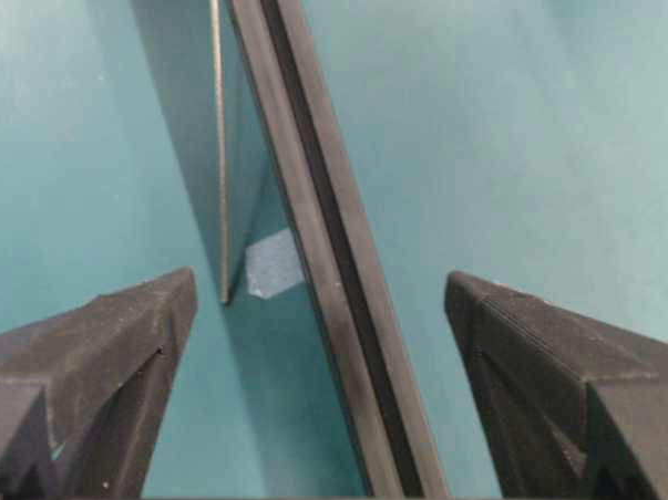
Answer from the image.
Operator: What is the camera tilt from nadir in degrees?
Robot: 12
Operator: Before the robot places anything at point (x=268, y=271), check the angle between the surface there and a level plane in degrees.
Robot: 1
